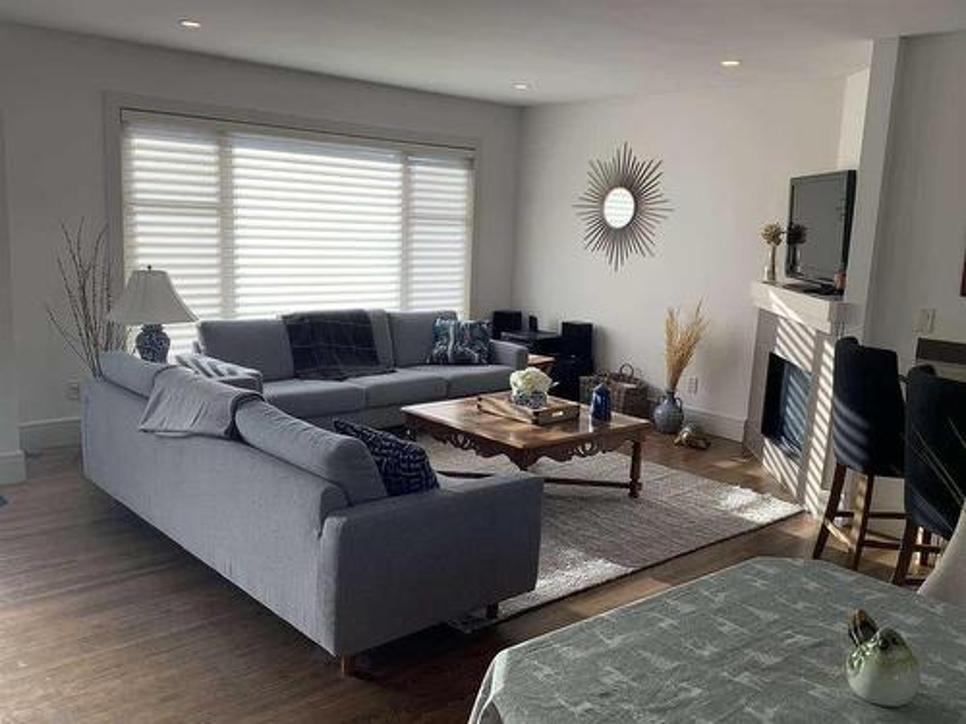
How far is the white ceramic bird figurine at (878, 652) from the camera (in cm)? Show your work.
Endpoints: (866, 611), (866, 702)
True span: about 14.9 cm
Span in the image = 702 - 611 = 91 px
Focal length: about 850 px
Depth = focal length * true span / span in the image = 850 * 14.9 / 91 = 139.2 cm
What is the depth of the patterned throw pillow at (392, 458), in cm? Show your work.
Endpoints: (333, 420), (439, 485)
True span: about 43.2 cm
Span in the image = sqrt((439 - 333)^2 + (485 - 420)^2) = 124 px
Depth = focal length * true span / span in the image = 850 * 43.2 / 124 = 296.1 cm
